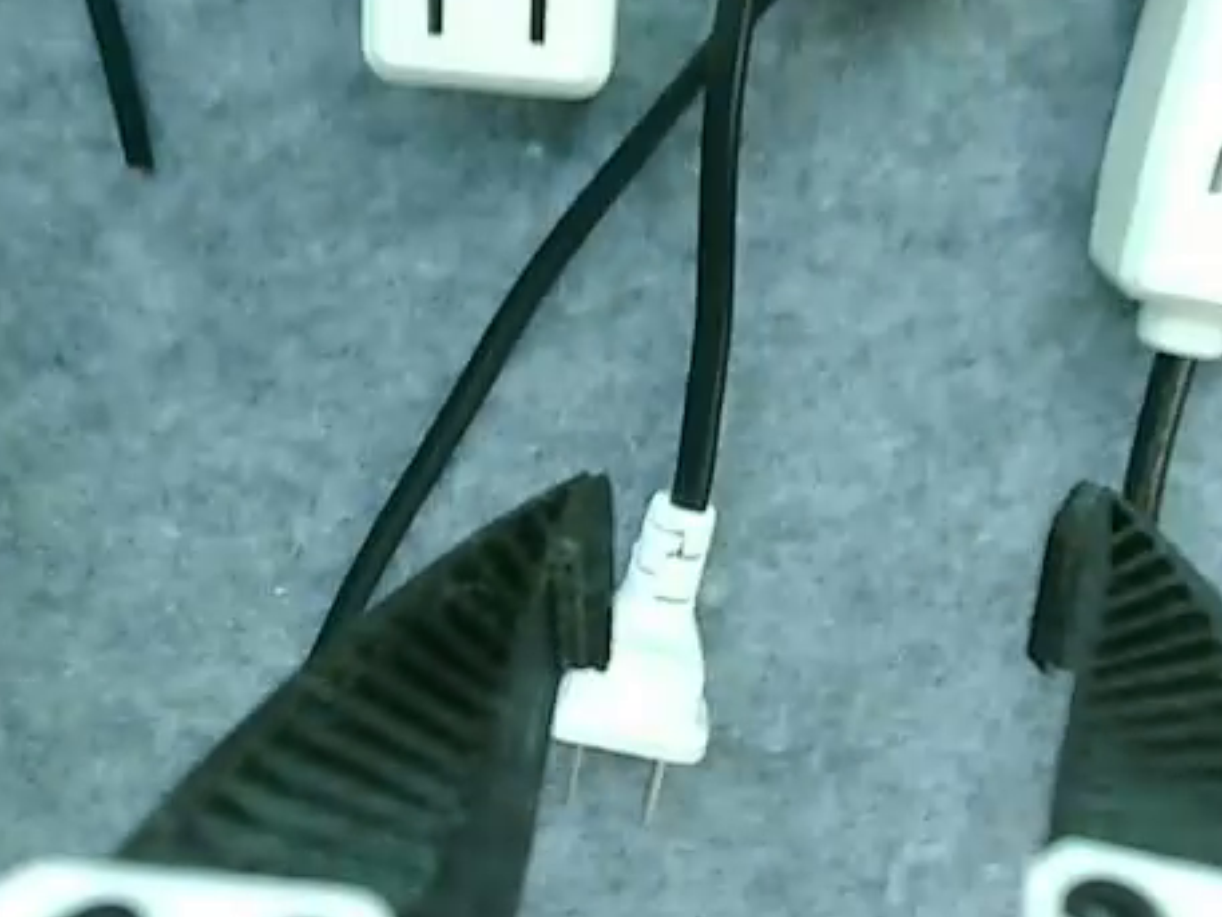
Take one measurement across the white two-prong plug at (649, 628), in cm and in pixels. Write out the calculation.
Physical span ≈ 3.6 cm
Opposite edges: (625, 753), (674, 506)
Span in pixels = √((674 - 625)² + (753 - 506)²) = 252 px
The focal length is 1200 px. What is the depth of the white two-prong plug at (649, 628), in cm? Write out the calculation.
Distance from the camera = focal length × physical span / span in pixels = 1200 × 3.6 / 252 = 17.1 cm
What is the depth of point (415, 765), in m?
0.088
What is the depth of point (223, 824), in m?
0.081
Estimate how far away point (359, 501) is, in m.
0.177
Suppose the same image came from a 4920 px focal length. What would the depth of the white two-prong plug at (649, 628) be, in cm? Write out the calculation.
Distance from the camera = focal length × physical span / span in pixels = 4920 × 3.6 / 252 = 70.3 cm
